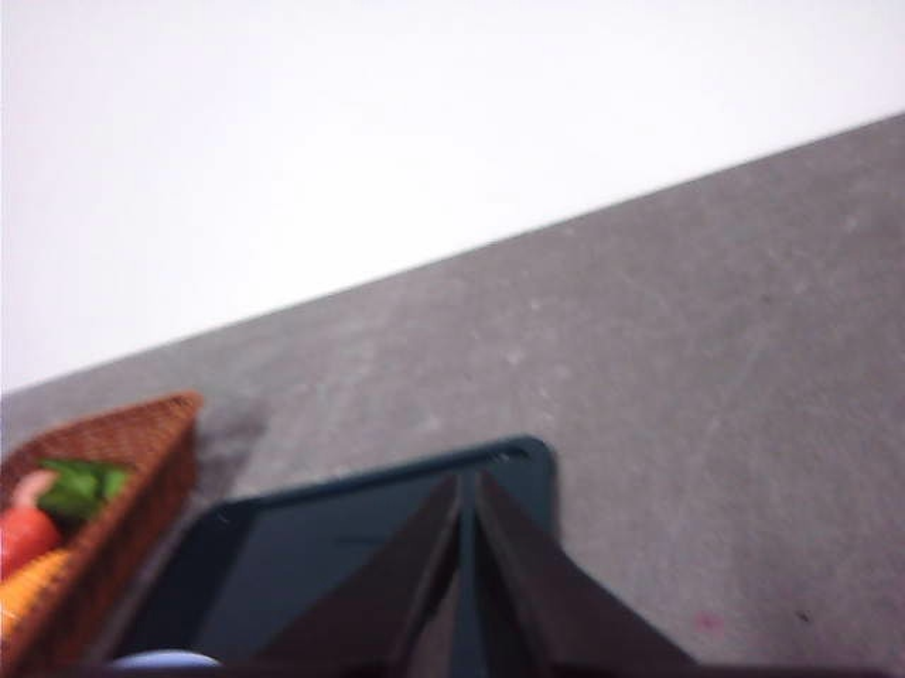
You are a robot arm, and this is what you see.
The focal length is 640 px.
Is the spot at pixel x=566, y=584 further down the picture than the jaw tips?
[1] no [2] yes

[2] yes

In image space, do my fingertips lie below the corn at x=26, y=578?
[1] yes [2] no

[2] no

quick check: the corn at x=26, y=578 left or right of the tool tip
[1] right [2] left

[2] left

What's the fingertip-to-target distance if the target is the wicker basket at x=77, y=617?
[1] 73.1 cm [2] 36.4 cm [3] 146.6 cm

[2] 36.4 cm

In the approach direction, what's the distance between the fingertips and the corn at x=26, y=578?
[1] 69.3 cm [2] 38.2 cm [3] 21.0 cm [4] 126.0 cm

[3] 21.0 cm

